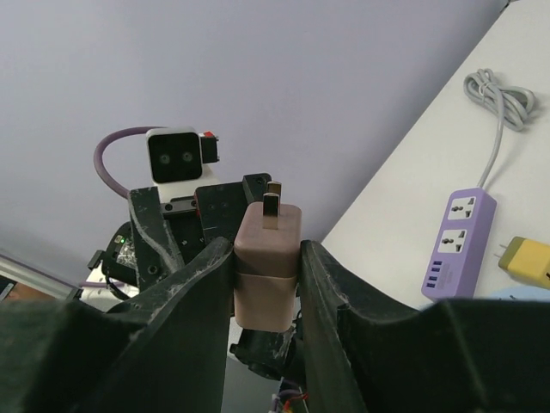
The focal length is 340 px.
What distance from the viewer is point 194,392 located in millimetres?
79

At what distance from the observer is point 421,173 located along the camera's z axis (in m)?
0.599

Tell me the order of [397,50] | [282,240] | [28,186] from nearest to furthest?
[282,240]
[28,186]
[397,50]

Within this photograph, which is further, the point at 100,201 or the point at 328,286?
the point at 100,201

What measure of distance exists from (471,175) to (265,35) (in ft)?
1.447

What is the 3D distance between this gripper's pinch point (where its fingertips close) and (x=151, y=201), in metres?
0.118

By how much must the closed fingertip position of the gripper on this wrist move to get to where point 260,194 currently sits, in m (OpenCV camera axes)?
(-0.006, -0.026, 0.100)

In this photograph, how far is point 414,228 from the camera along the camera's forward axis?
54.2cm

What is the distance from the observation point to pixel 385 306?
74 mm

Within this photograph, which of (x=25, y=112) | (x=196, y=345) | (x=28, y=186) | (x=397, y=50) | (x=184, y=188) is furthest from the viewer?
(x=397, y=50)

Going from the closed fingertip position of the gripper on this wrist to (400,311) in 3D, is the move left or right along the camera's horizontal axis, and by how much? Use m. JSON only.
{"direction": "right", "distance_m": 0.030}

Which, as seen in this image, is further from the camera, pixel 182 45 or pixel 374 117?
pixel 374 117

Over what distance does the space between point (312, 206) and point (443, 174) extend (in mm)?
302

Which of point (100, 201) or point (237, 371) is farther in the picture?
point (237, 371)

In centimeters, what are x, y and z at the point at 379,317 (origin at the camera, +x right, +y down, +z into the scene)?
(2.1, 2.2, 6.5)

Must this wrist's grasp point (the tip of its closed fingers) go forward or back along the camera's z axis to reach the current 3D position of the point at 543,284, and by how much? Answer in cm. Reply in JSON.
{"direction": "forward", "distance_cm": 18.5}

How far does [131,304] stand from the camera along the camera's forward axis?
76 mm

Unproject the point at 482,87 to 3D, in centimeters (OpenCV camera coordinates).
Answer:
(33.3, -18.4, 52.9)

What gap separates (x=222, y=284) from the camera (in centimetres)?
11.3

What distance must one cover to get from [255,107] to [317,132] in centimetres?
14.3

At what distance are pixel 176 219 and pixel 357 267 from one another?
439 mm

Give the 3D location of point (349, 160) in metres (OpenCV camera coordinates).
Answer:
(0.172, -0.097, 0.759)

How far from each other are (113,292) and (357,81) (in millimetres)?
598

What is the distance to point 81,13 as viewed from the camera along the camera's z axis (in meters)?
0.578

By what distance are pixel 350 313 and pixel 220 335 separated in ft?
0.201

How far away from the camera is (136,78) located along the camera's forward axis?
0.625 metres

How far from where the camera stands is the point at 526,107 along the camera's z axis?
0.462 m
